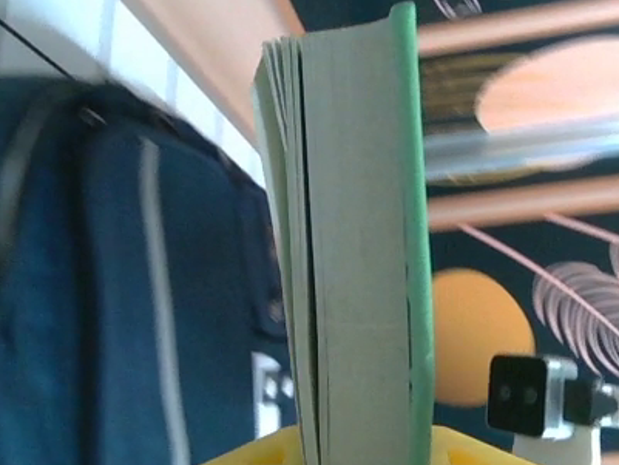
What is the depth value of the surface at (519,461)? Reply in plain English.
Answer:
Roughly 7.7 centimetres.
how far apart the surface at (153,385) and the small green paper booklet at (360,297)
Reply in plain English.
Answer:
Just about 28.4 centimetres.
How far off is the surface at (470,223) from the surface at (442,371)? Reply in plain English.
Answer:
Roughly 20.8 centimetres in a straight line.
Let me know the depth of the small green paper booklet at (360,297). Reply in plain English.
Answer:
Depth: 6.7 centimetres.
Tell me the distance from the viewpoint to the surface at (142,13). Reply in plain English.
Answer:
Somewhere near 53.3 centimetres.
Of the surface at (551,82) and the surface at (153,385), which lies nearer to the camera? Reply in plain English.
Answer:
The surface at (153,385), it seems.
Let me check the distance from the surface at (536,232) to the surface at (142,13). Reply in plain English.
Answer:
Best guess: 56.2 centimetres.
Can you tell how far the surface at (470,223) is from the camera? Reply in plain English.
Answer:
The camera is 84.1 centimetres from the surface at (470,223).
